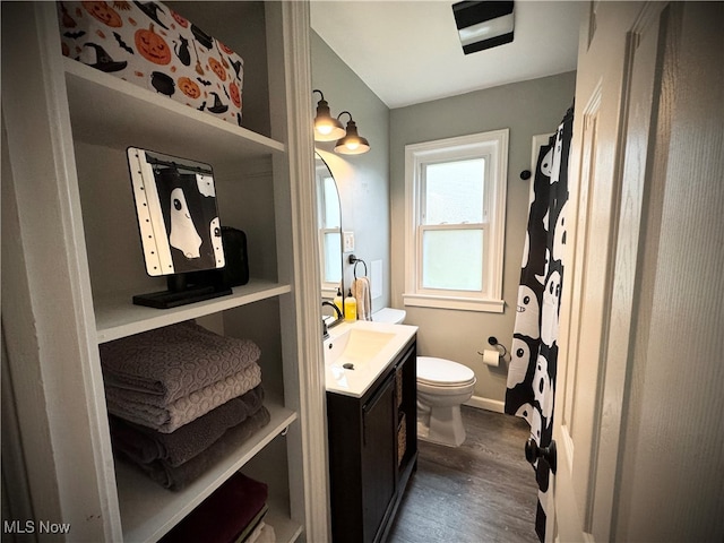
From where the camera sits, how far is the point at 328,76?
5.35 ft

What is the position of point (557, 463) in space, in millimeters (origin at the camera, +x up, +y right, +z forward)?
(-490, 499, 739)

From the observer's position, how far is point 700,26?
281mm

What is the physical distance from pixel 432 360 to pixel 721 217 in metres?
2.04

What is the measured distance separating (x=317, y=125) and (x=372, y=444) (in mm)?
1405

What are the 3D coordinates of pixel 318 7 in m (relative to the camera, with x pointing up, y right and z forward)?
(1.23, -0.20, 1.34)

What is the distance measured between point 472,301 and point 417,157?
126 cm

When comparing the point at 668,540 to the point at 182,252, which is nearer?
the point at 668,540

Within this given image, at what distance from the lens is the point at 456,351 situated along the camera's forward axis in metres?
2.41

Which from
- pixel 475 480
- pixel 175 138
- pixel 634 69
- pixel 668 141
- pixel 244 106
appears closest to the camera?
pixel 668 141

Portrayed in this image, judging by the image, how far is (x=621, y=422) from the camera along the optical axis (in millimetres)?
403

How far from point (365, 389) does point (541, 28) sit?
1977 mm

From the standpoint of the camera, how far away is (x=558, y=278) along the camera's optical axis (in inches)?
59.4

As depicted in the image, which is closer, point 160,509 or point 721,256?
point 721,256

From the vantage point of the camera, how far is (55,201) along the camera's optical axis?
0.37m

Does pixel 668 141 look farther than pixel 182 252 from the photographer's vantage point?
No

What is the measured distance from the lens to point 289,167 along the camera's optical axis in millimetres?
743

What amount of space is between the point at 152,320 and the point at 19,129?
11.6 inches

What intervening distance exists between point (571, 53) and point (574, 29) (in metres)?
0.23

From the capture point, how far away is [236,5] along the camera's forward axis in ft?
2.45

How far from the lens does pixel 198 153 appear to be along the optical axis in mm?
774

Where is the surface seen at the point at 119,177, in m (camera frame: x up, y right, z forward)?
(0.24, -0.61, 0.73)

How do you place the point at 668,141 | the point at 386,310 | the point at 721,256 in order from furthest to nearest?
the point at 386,310, the point at 668,141, the point at 721,256
